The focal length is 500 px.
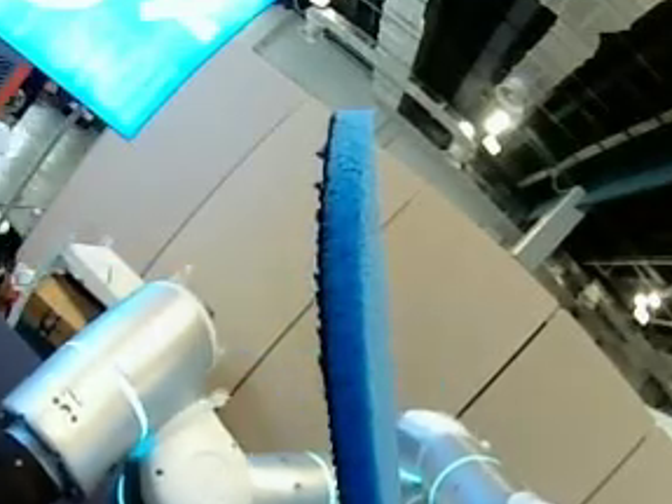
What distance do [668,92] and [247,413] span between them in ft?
18.164

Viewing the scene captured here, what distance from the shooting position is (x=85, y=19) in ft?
4.049

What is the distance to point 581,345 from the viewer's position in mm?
1949

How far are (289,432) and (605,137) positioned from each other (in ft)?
19.729

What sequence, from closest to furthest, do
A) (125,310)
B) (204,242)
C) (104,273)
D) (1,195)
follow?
(125,310)
(104,273)
(204,242)
(1,195)

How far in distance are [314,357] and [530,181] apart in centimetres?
670.1

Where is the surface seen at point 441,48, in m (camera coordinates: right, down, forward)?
(1.465, -3.165, 6.989)

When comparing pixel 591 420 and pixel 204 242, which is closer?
pixel 591 420

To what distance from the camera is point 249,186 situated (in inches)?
94.77

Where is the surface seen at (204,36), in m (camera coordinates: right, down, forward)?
(-0.417, -0.692, 1.422)

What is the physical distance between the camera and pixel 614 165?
610.8cm

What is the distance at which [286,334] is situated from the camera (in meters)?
2.199

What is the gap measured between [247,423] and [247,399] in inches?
4.28

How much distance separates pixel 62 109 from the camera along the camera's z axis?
17.755ft

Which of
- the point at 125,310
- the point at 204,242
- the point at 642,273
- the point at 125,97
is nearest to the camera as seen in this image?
the point at 125,310

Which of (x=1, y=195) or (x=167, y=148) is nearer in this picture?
(x=167, y=148)

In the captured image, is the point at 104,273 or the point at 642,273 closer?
the point at 104,273

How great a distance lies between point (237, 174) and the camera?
242.6 centimetres

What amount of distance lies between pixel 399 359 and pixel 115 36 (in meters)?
1.663

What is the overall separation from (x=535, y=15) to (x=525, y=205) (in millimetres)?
3647

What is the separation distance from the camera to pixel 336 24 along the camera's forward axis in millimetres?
7826

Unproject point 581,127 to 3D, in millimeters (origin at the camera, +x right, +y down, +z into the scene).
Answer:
(3353, -1927, 6287)

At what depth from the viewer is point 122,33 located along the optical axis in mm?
1312
